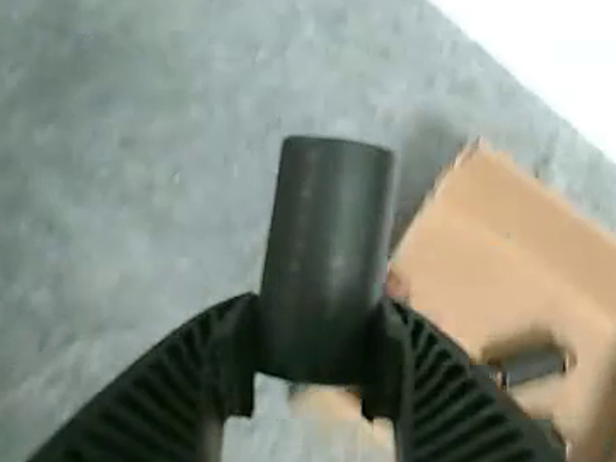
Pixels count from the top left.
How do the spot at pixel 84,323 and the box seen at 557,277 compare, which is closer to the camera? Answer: the spot at pixel 84,323
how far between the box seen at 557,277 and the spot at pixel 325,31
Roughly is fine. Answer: 0.19 m
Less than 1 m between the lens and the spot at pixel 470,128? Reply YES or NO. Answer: YES
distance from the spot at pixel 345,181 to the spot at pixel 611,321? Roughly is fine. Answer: 0.35 m
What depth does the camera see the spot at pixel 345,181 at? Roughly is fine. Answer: 0.12 m
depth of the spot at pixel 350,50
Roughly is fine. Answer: 0.45 m
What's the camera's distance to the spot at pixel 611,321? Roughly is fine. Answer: 0.42 m
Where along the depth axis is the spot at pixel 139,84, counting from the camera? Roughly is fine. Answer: 0.40 m
